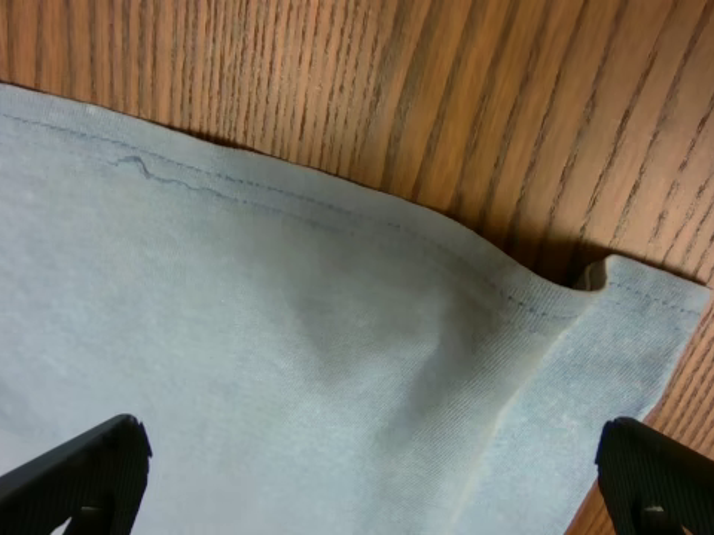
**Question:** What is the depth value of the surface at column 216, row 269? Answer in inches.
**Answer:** 6.4 in

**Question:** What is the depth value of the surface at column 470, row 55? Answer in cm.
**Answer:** 12.9 cm

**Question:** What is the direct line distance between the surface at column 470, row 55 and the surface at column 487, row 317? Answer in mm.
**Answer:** 79 mm

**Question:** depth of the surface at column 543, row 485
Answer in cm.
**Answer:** 18.1 cm

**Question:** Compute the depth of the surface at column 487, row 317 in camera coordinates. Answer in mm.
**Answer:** 155 mm

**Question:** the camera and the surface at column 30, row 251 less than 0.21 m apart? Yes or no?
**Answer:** Yes

